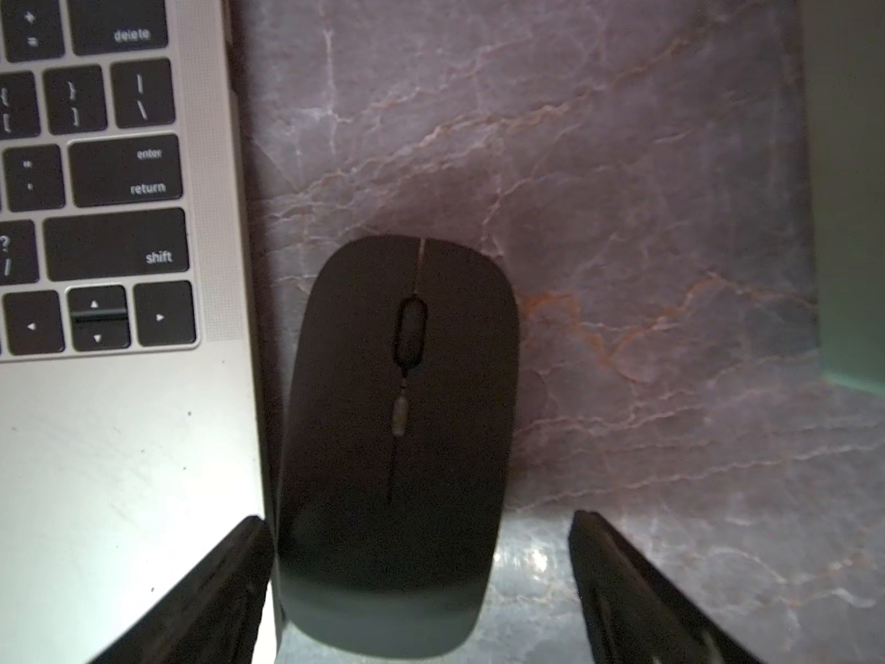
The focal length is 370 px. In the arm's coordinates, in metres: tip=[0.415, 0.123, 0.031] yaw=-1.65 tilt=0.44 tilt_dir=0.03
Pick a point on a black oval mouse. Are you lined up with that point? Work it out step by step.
Black oval mouse: at (398, 430)
Spot straight below the gripper: (419, 538)
Offset right in the picture ≈ -0.005 m
Offset up in the picture ≈ 0.026 m
Picture right, in the arm's axes = (cos(yaw), sin(yaw)) = (cos(-1.65), sin(-1.65)) = (-0.079, -0.997)
Picture up, in the arm's axes = (-sin(yaw), cos(yaw)) = (0.997, -0.079)
Move = offset right × picture right + offset up × picture up = -0.005 × (-0.079, -0.997) + 0.026 × (0.997, -0.079) = (0.026, 0.003) m
Goal = tip + move = (0.415, 0.123) + (0.026, 0.003) = (0.441, 0.126) m
Length of the move = √(0.026² + 0.003²) = 0.026 m
Lined up (within 0.02 m)? 0.026 ≥ 0.02, so no
